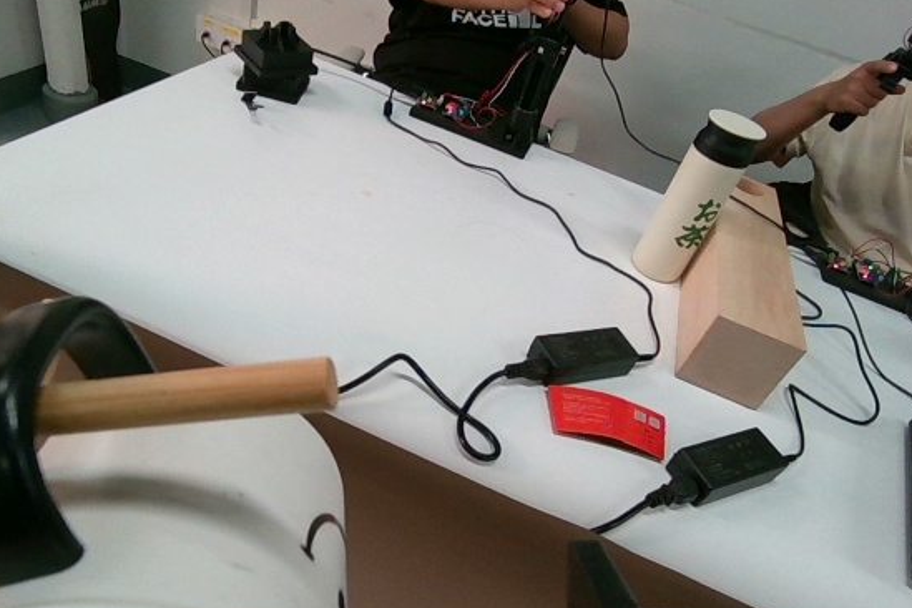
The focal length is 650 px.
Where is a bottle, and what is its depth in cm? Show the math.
Location: (695, 201)
Edges: (648, 278), (742, 117)
Apparent size = sqrt((742 - 648)^2 + (278 - 117)^2) = 186 px
Physical size: about 21.9 cm
Depth = focal length * physical size / apparent size = 650 * 21.9 / 186 = 76.5 cm
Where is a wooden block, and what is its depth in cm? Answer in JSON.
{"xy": [738, 308], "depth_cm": 65.6}
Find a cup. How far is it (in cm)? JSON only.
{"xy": [135, 540], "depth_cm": 12.0}
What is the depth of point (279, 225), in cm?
72.6
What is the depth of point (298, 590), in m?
0.131
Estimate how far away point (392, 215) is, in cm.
79.8
